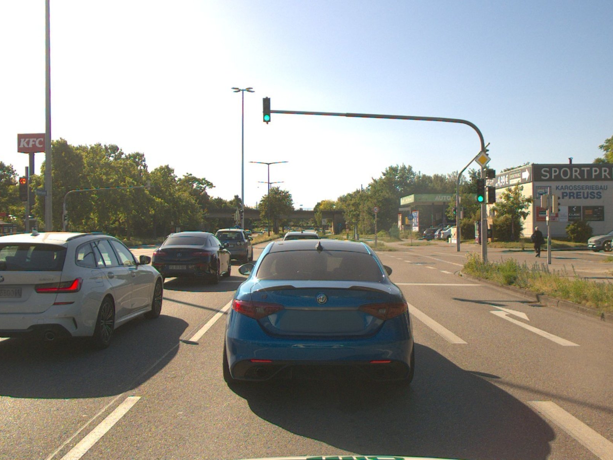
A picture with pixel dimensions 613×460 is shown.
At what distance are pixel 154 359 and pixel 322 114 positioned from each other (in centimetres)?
1602

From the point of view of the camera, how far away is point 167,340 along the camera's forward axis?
8627mm

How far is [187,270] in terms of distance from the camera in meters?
16.6

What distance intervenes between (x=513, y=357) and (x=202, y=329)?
4.66 metres

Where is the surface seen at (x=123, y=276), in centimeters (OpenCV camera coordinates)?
(-257, 63, 881)

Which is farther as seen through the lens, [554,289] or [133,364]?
[554,289]

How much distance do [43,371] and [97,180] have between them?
76540 mm

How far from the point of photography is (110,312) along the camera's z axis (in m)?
8.18

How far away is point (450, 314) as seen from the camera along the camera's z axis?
1176cm

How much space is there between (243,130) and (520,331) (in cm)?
5123

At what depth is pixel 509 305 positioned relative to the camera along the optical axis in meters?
13.5

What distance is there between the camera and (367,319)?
532 centimetres

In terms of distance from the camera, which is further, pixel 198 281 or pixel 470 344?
pixel 198 281

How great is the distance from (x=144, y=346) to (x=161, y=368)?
4.36 feet

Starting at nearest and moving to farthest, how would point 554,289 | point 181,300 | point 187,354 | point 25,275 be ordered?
point 25,275 → point 187,354 → point 181,300 → point 554,289

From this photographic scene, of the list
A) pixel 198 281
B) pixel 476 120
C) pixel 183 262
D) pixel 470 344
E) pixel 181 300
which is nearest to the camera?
pixel 470 344

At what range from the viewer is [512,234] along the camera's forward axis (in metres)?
51.3

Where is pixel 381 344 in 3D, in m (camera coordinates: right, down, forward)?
(0.64, 0.93, 5.26)

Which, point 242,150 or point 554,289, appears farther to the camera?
point 242,150

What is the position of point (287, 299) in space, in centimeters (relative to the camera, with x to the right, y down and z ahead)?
(-16, 56, 528)

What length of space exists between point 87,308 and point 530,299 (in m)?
11.0

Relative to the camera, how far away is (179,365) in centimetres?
708

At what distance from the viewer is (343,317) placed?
5.32 metres
